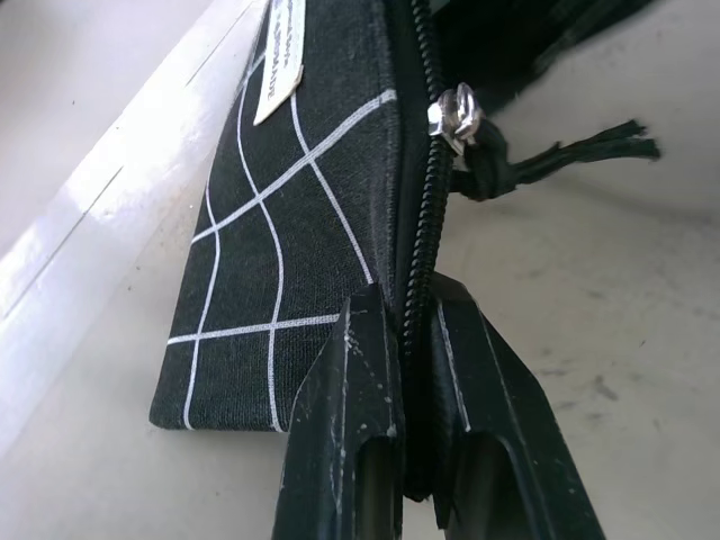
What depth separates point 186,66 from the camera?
232 millimetres

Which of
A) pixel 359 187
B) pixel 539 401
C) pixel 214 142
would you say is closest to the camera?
pixel 539 401

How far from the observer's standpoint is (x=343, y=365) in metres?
0.064

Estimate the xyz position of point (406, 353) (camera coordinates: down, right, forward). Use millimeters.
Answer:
(13, 8, 72)

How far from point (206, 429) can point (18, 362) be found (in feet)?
0.290

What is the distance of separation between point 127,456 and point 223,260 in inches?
2.81

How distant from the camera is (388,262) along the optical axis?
7.8cm

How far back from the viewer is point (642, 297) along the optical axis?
142mm

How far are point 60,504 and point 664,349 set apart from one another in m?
0.195

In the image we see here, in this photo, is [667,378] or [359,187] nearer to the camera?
[359,187]

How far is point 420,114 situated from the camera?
82 mm

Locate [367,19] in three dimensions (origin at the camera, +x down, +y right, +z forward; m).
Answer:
(-0.057, 0.002, 0.100)

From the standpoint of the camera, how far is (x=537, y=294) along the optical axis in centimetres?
14.7

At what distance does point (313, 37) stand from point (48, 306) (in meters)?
0.145

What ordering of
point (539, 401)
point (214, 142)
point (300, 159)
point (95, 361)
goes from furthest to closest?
point (214, 142)
point (95, 361)
point (300, 159)
point (539, 401)

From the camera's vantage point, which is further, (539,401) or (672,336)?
(672,336)

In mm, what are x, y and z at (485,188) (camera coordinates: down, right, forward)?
(-15, 23, 83)

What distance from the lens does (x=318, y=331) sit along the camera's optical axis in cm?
11.0

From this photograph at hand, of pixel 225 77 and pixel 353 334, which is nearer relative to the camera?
pixel 353 334

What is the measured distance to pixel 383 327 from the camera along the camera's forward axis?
0.230 ft

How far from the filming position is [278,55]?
150 mm

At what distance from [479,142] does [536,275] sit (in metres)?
0.084

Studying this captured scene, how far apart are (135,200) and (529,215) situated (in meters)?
0.163
